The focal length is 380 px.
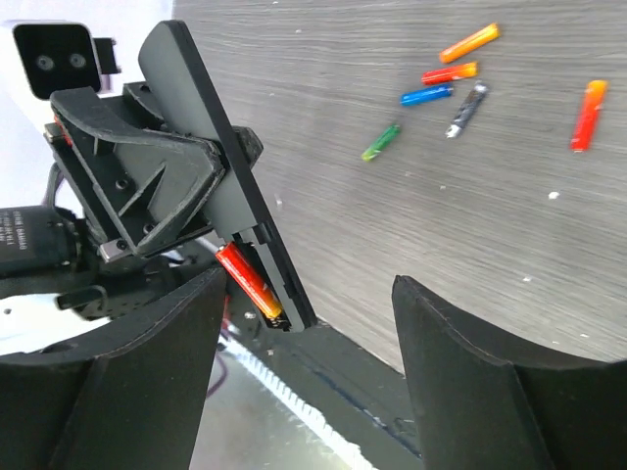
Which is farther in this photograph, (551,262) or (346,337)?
(346,337)

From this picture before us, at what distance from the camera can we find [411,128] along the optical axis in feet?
1.07

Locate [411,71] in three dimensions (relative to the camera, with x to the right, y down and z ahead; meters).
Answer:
(0.082, -0.138, 0.324)

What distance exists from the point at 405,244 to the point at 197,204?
0.683 ft

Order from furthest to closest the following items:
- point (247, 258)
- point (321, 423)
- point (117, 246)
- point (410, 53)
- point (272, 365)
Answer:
point (272, 365)
point (321, 423)
point (410, 53)
point (117, 246)
point (247, 258)

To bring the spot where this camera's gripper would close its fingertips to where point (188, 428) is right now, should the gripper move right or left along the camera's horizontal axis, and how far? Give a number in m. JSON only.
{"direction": "left", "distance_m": 0.033}

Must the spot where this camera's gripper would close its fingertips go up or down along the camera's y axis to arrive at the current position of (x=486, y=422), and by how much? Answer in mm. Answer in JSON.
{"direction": "down", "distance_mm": 16}

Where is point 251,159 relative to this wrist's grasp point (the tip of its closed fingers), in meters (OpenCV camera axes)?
(-0.026, -0.052, 0.024)

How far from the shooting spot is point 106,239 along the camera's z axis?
214 mm

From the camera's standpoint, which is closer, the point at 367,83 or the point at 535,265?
the point at 535,265

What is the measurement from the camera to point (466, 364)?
0.08 metres

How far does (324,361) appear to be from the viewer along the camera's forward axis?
0.41 m

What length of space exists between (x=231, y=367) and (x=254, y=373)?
5.0 centimetres

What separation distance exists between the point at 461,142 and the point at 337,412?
0.29 m

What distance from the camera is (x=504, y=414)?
0.06 m

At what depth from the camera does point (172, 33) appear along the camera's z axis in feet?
0.51

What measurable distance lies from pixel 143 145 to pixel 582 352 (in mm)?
299

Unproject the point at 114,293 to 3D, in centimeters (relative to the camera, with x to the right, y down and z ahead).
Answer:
(-16.6, 4.8, 31.4)

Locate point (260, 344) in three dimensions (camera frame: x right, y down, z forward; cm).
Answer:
(-6.9, 13.8, 48.2)

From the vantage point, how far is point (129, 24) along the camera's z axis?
58.9 centimetres

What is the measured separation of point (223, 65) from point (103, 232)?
0.36m

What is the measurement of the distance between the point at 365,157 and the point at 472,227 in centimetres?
11.3

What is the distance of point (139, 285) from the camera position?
13.04 inches

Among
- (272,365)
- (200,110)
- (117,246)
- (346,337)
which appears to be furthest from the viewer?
(272,365)

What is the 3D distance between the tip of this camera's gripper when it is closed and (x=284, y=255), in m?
0.03

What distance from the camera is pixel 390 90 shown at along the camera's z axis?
13.35 inches

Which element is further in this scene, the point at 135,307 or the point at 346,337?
the point at 346,337
